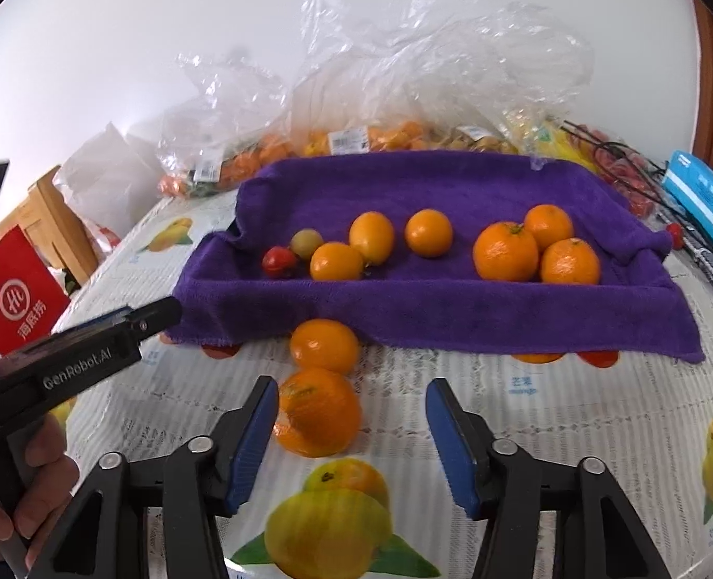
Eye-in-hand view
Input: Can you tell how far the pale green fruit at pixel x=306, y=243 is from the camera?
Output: Looks like 23.1cm.
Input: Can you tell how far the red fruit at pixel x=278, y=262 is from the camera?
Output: Looks like 21.7cm.
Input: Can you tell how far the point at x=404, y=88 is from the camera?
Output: Looks like 30.5cm.
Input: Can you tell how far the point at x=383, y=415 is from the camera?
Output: Looks like 15.1cm.
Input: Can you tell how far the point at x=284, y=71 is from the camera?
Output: Looks like 40.9cm.
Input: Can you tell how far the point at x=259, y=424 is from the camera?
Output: Looks like 8.8cm.
